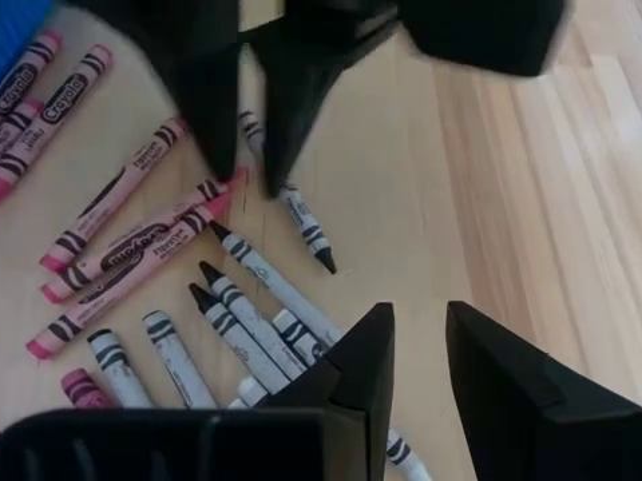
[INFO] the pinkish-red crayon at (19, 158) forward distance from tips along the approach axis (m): 0.082
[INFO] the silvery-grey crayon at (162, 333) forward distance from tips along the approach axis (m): 0.045
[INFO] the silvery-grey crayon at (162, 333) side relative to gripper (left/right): left
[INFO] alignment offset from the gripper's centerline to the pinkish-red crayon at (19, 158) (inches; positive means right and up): -6.4, 1.0
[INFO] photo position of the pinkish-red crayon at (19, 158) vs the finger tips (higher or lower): higher
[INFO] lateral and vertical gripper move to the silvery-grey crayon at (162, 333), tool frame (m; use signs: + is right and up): -0.094, -0.033
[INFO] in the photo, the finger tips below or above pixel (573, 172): below
